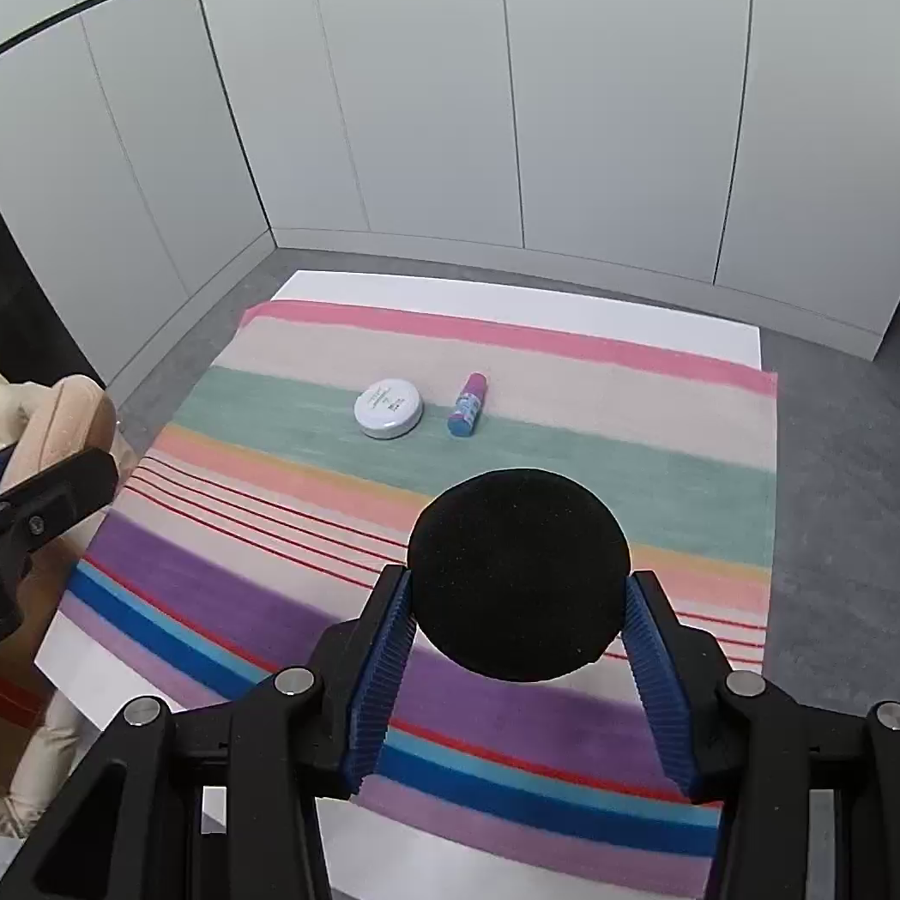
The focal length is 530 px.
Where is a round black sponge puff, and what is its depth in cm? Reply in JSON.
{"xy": [520, 570], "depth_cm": 11.5}
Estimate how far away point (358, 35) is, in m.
0.907
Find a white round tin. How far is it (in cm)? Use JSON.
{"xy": [387, 409], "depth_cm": 42.0}
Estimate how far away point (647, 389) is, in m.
0.436
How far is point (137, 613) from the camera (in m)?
0.331
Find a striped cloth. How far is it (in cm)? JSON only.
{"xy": [305, 592], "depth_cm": 34.2}
